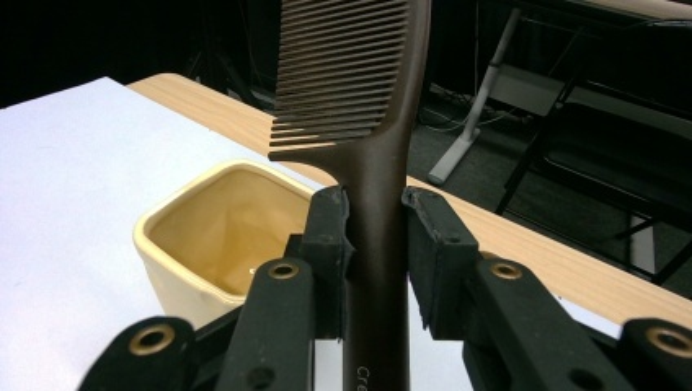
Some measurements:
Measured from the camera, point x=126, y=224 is thirty-one centimetres away.
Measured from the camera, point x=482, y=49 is one hundred fifty-nine centimetres away.
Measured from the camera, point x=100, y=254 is twenty-eight centimetres away.
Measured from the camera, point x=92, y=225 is thirty centimetres away.
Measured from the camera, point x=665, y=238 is one hundred thirty-two centimetres away.
